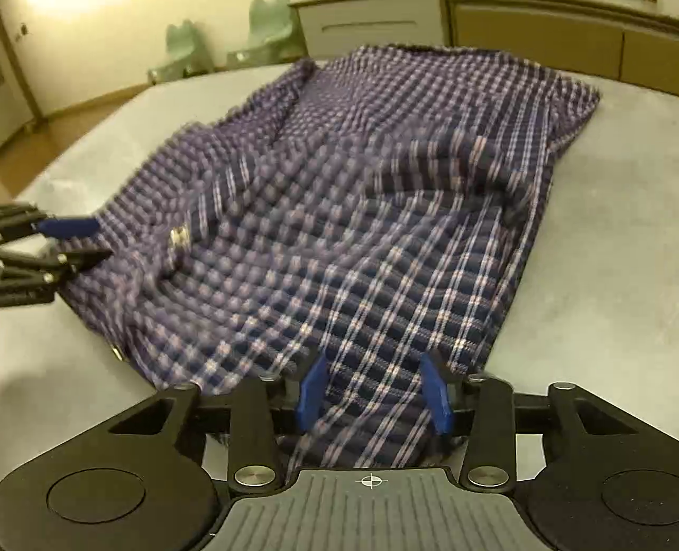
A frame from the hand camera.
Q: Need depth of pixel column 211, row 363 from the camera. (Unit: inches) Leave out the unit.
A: 6.4
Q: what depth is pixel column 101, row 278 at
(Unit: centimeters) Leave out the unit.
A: 22.9
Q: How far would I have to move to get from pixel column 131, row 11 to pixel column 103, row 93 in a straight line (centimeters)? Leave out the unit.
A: 108.3
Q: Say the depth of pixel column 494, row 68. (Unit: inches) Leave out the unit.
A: 13.9
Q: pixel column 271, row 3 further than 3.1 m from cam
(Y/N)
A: N.
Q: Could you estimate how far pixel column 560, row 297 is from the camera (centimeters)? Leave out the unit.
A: 17.6
